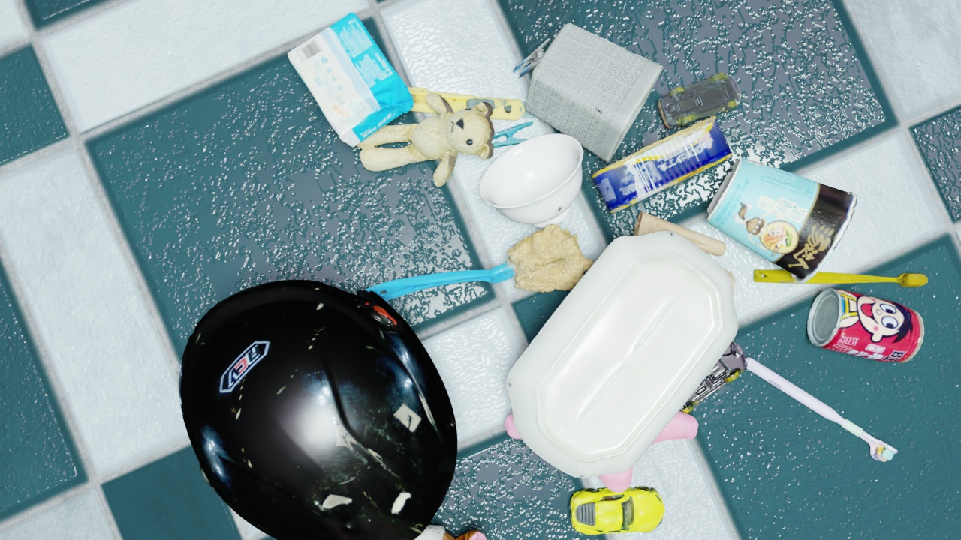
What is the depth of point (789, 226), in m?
0.682
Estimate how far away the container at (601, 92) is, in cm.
73.9
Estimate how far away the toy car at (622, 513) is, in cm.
75.3
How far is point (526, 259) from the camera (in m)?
0.733
